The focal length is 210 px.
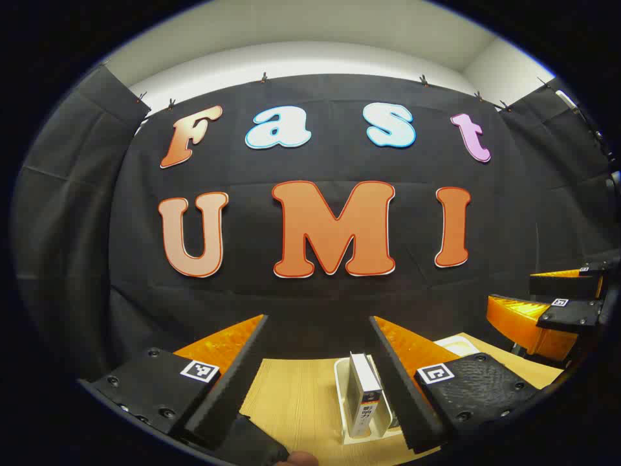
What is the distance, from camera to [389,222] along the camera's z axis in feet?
2.049

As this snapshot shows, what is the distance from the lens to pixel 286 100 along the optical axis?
2.180 feet

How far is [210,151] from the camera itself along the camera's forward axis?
2.231ft

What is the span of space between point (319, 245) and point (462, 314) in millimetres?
591

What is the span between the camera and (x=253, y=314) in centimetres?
66.3

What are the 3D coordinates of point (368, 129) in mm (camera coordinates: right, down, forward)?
(203, -418, 632)

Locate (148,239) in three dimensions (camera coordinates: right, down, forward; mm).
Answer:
(-684, 29, 677)

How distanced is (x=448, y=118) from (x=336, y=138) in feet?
1.698

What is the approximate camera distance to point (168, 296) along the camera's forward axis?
666mm

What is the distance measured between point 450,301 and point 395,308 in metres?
0.203

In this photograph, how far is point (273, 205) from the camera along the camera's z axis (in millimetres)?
656

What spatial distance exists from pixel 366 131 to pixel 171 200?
0.796 meters

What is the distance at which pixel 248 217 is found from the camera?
25.85 inches

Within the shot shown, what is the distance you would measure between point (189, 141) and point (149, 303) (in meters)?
0.823

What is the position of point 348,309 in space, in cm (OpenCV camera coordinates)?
(13.2, 29.9, 66.4)

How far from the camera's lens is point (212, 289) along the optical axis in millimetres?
663

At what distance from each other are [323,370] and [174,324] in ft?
2.110

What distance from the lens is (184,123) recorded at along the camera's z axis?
700 millimetres
